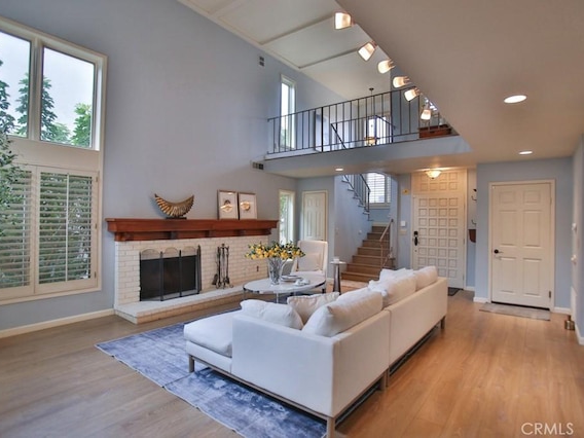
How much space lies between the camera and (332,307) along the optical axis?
221 cm

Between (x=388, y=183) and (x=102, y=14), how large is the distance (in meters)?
7.93

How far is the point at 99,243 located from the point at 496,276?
6.08 metres

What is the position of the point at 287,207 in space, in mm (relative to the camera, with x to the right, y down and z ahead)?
(-107, -293, 8222)

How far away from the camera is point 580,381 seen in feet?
9.26

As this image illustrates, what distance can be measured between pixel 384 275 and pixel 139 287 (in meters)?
3.53

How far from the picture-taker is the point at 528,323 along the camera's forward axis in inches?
176

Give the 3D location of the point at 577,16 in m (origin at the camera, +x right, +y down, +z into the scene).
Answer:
(1.37, -0.97, 1.57)

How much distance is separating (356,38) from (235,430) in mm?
7042

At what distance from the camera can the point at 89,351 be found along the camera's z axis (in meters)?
3.47

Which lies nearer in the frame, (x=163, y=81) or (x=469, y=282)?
(x=163, y=81)

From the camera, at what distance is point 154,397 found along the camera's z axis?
2.58m

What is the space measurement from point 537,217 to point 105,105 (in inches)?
259

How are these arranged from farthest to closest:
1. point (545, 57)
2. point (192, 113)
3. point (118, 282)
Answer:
point (192, 113)
point (118, 282)
point (545, 57)

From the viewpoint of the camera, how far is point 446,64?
83.2 inches

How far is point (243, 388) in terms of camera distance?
8.82 feet

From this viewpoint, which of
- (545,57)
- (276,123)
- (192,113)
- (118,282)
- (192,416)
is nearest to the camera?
(545,57)

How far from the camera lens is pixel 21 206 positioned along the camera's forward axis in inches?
154

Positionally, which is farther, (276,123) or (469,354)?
(276,123)

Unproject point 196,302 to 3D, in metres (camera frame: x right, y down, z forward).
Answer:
(-1.43, 1.26, 5.05)

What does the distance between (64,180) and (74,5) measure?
7.42 feet

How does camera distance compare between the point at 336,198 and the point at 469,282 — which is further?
the point at 336,198

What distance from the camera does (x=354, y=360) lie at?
2207 mm
